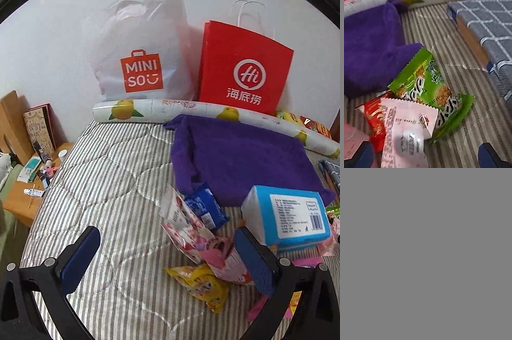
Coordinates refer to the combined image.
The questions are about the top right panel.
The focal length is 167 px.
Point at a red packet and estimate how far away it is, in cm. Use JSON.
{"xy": [375, 116], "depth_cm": 16.4}
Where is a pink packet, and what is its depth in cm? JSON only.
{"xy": [406, 146], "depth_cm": 13.8}
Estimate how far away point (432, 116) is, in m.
0.14
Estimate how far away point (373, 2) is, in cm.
29.2
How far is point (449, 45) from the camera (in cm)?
24.6
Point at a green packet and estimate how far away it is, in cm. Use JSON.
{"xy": [430, 91], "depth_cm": 14.2}
